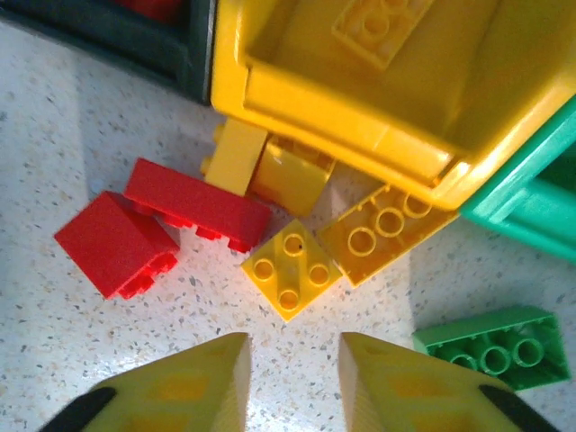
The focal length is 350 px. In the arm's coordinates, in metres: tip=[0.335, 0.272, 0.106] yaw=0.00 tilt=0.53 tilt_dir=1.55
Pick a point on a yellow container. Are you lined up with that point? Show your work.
Yellow container: at (428, 123)
Going straight down, the gripper lands at: (292, 310)
Error right in the image ≈ 0.072 m
Error up in the image ≈ 0.090 m
Image right, in the arm's axes = (cos(yaw), sin(yaw)) = (cos(0.00), sin(0.00)) = (1.000, 0.000)
Image up, in the arm's axes = (-sin(yaw), cos(yaw)) = (0.000, 1.000)
Move = error right × image right + error up × image up = 0.072 × (1.000, 0.000) + 0.090 × (0.000, 1.000) = (0.072, 0.090) m
Target = tip + move = (0.335, 0.272) + (0.072, 0.090) = (0.407, 0.362) m
Length of the move = √(0.072² + 0.090²) = 0.115 m
Lined up (within 0.02 m)? 0.115 ≥ 0.02, so no
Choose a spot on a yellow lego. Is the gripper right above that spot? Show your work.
Yellow lego: at (291, 269)
Going straight down, the gripper lands at: (292, 310)
Error right in the image ≈ 0.000 m
Error up in the image ≈ 0.017 m
Image right, in the arm's axes = (cos(yaw), sin(yaw)) = (cos(0.00), sin(0.00)) = (1.000, 0.000)
Image up, in the arm's axes = (-sin(yaw), cos(yaw)) = (0.000, 1.000)
Move = error right × image right + error up × image up = 0.000 × (1.000, 0.000) + 0.017 × (0.000, 1.000) = (0.000, 0.017) m
Target = tip + move = (0.335, 0.272) + (0.000, 0.017) = (0.335, 0.289) m
Length of the move = √(0.000² + 0.017²) = 0.017 m
Lined up (within 0.02 m)? 0.017 < 0.02, so yes
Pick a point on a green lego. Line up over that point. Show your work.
Green lego: at (513, 344)
Going straight down, the gripper lands at: (292, 310)
Error right in the image ≈ 0.104 m
Error up in the image ≈ -0.020 m
Image right, in the arm's axes = (cos(yaw), sin(yaw)) = (cos(0.00), sin(0.00)) = (1.000, 0.000)
Image up, in the arm's axes = (-sin(yaw), cos(yaw)) = (0.000, 1.000)
Move = error right × image right + error up × image up = 0.104 × (1.000, 0.000) + (-0.020) × (0.000, 1.000) = (0.104, -0.020) m
Target = tip + move = (0.335, 0.272) + (0.104, -0.020) = (0.439, 0.252) m
Length of the move = √(0.104² + (-0.020)²) = 0.106 m
Lined up already (within 0.02 m)? 0.106 ≥ 0.02, so no
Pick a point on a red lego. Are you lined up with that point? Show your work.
Red lego: at (121, 247)
Going straight down, the gripper lands at: (292, 310)
Error right in the image ≈ -0.075 m
Error up in the image ≈ 0.026 m
Image right, in the arm's axes = (cos(yaw), sin(yaw)) = (cos(0.00), sin(0.00)) = (1.000, 0.000)
Image up, in the arm's axes = (-sin(yaw), cos(yaw)) = (0.000, 1.000)
Move = error right × image right + error up × image up = -0.075 × (1.000, 0.000) + 0.026 × (0.000, 1.000) = (-0.075, 0.026) m
Target = tip + move = (0.335, 0.272) + (-0.075, 0.026) = (0.260, 0.298) m
Length of the move = √((-0.075)² + 0.026²) = 0.079 m
Lined up (within 0.02 m)? 0.079 ≥ 0.02, so no
